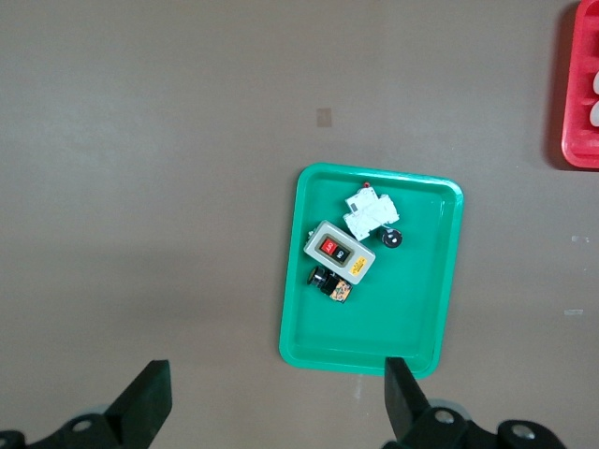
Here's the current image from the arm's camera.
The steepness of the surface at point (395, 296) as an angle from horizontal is 1°.
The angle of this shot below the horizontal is 85°.
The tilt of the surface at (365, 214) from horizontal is 4°.
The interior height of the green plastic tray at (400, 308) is 3 cm.
